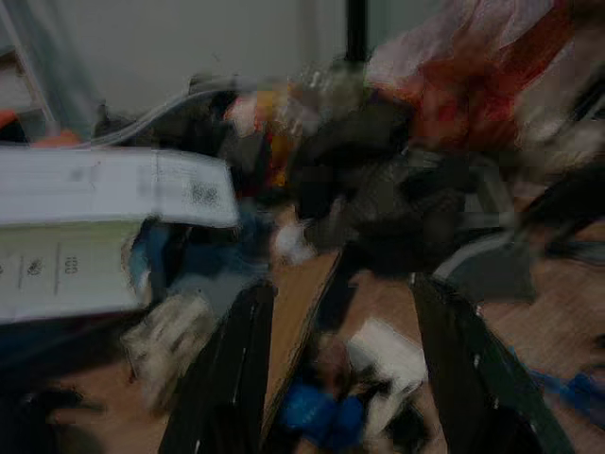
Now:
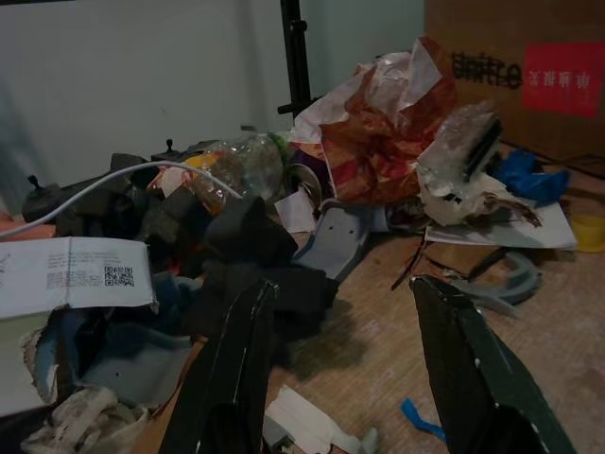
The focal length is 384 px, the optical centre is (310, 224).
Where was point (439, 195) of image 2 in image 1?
[542, 141]
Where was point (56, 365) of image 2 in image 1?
[148, 271]
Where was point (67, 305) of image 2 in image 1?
[157, 216]
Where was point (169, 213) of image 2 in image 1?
[248, 141]
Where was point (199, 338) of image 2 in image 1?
[278, 266]
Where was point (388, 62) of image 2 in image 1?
out of view
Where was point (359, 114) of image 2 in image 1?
[463, 51]
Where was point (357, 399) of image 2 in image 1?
hidden
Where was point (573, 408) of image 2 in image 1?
out of view
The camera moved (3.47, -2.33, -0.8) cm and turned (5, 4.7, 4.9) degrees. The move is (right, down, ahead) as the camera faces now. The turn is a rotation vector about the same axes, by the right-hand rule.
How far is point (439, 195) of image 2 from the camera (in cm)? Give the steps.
Same point in image 1: (542, 141)
Lens distortion: small
Corrected for the turn = (542, 141) rotated by (-5, -4.7, -4.9) degrees = (492, 161)
Shift in x = 492 - 439 = 53 px
Pixels from centre = 492 - 310 = 182 px
Depth = (focal length * move right - pixels from centre * move ahead) / shift = (384 * 3.47 - 182 * (-0.8)) / 53 = (1332.48 - (-145.6)) / 53 = 1478.08 / 53 = 27.9 cm
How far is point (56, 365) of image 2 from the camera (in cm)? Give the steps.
Same point in image 1: (148, 271)
Lens distortion: too large to triangulate
Estimated depth ≈ 19.2 cm
